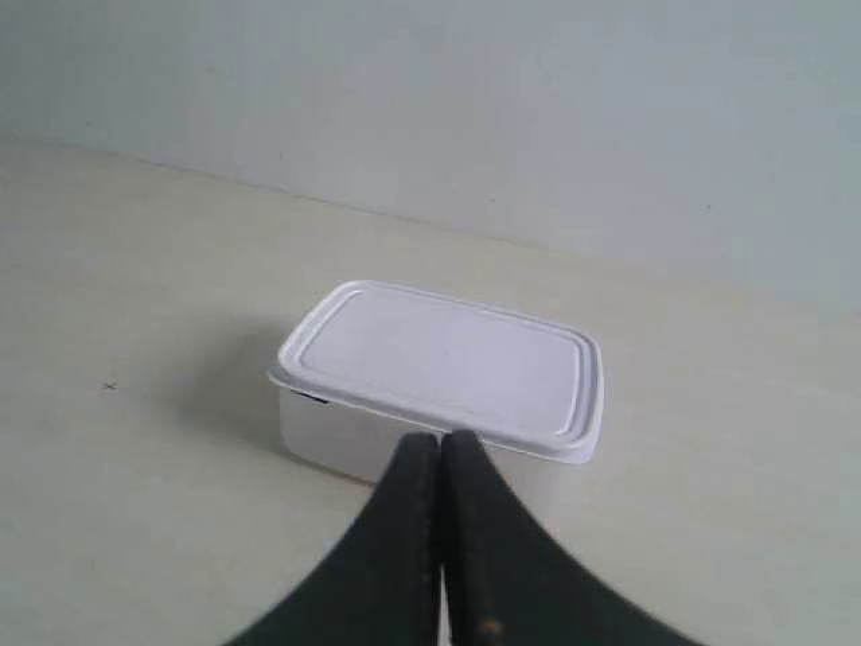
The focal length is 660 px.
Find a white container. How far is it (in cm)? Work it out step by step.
Location: (386, 362)
Edge pixels: (276, 359), (599, 431)
Size in the image = sqrt((599 - 276)^2 + (431 - 359)^2) = 331 px
Real size ≈ 17.9 cm
Distance from the camera = focal length * real size / size in the image = 660 * 17.9 / 331 = 35.7 cm
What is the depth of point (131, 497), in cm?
35.7
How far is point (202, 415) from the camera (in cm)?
42.0
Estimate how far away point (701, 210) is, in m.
0.650
